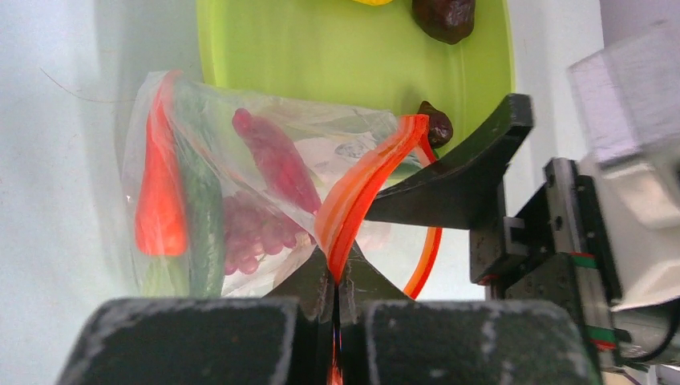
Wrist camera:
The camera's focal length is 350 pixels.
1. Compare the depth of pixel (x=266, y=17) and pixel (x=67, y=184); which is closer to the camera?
pixel (x=67, y=184)
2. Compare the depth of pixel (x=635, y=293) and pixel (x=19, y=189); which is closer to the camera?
pixel (x=635, y=293)
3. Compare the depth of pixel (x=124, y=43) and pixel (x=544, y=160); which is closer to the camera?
pixel (x=124, y=43)
